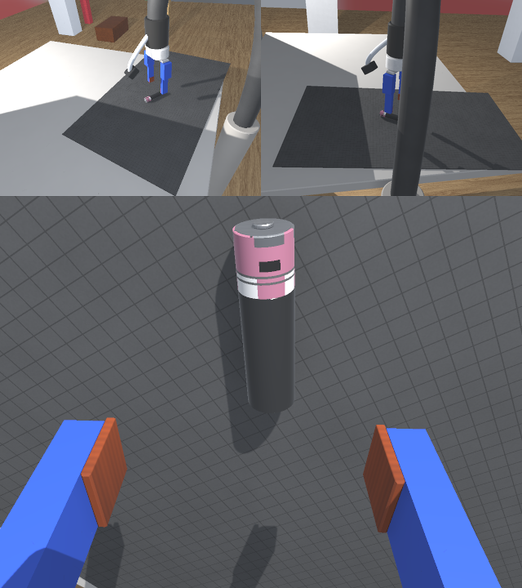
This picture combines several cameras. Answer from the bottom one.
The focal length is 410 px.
- closer one (the battery located at [267, 310], the spot at pixel [72, 401]): The battery located at [267, 310].
- the spot at pixel [78, 290] depth: 14.4 centimeters.
- d(the battery located at [267, 310], the spot at pixel [13, 405]): 12.3 centimeters.
- the spot at pixel [60, 379] distance from viewpoint: 16.9 centimeters.
- estimated depth of the spot at pixel [463, 458]: 19.3 centimeters.
- the spot at pixel [13, 405] depth value: 17.7 centimeters.
- distance from camera to the spot at pixel [249, 313]: 13.0 centimeters.
- sensor-to-spot at pixel [36, 434] distance: 18.8 centimeters.
